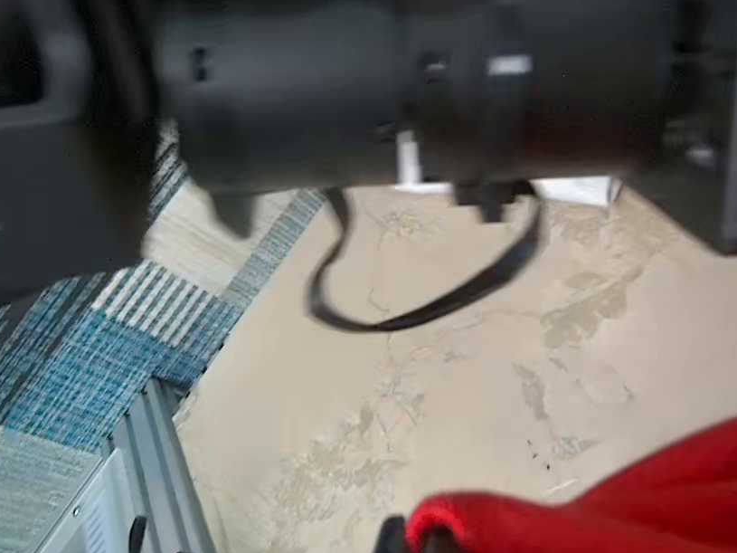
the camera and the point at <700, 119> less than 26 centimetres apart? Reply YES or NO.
YES

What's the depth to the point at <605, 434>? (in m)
0.339 metres, roughly.

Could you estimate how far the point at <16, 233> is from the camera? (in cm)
10.7 centimetres or so.

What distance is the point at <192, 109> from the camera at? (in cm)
Roughly 11.1 centimetres from the viewpoint.

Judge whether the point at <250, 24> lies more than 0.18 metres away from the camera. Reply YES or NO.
NO

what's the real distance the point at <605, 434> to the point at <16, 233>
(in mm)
About 312 millimetres, straight-line.

